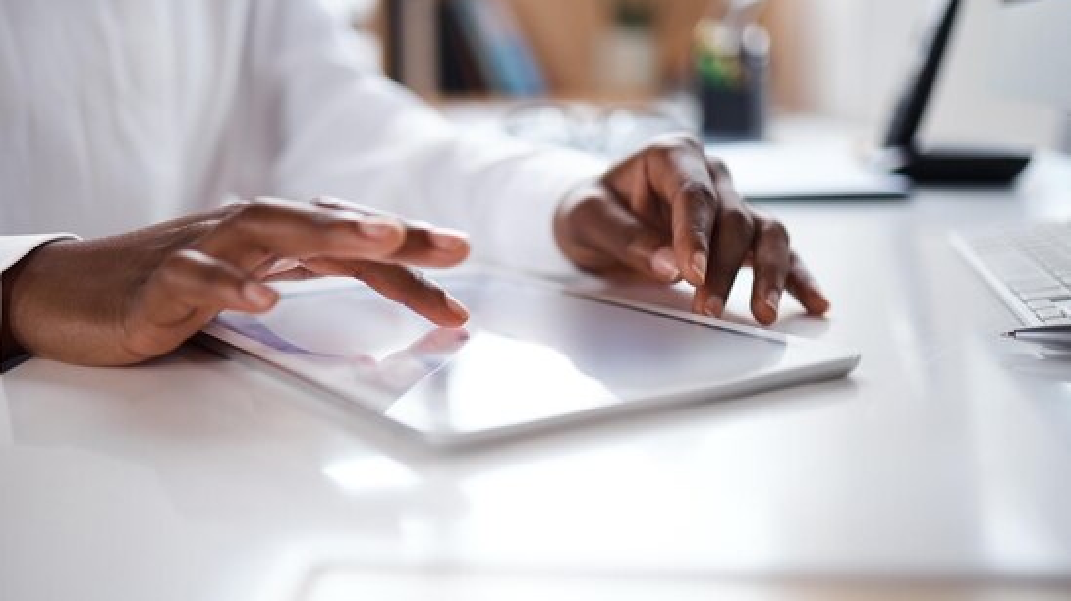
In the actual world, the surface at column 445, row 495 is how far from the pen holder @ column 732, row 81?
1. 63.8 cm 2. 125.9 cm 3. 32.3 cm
2.

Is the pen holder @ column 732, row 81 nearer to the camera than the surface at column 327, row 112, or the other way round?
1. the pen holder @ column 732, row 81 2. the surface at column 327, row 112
2.

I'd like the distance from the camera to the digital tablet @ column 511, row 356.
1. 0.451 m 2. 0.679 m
2.

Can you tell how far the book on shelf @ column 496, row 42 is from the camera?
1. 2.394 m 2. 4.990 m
1.

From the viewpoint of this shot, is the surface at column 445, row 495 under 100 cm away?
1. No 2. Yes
2.

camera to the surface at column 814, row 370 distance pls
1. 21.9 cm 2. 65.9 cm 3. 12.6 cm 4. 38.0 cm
2.

